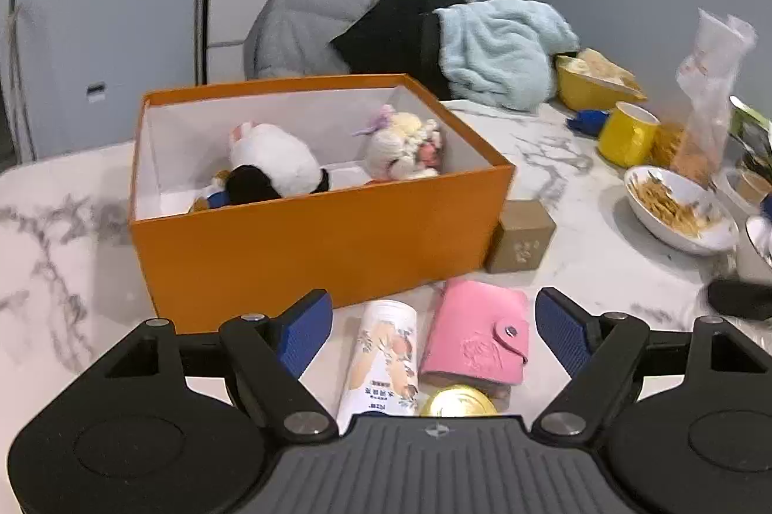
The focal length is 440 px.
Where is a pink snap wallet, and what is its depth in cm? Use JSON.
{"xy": [474, 341], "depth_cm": 32.0}
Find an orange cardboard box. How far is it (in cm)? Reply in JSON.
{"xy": [319, 233], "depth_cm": 28.8}
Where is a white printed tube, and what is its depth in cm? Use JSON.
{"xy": [383, 362], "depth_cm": 28.8}
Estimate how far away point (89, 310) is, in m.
0.27
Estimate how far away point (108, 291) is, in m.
0.29
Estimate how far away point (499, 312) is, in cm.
34.8
